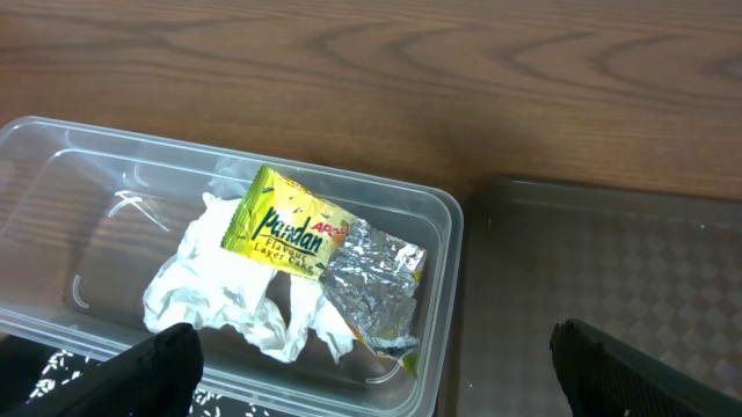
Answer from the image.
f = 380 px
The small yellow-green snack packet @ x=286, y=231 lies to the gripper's left.
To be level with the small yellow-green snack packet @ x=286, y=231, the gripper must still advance 139 millimeters.
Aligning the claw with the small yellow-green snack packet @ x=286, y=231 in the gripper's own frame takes 55 millimeters left and 47 millimeters down.
